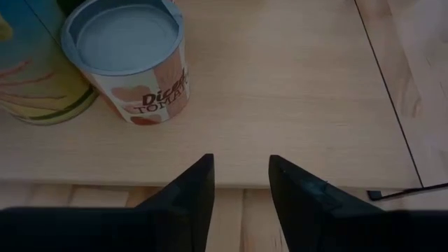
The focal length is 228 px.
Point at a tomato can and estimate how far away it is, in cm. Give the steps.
Pixel: (129, 64)
Endpoints: (73, 62), (185, 62)
Size in pixels = 185 - 73 = 112 px
Real size ≈ 6.0 cm
Distance = focal length * real size / size in pixels = 228 * 6.0 / 112 = 12.2 cm
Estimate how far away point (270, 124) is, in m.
0.170
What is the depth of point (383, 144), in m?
0.167
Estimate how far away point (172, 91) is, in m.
0.144
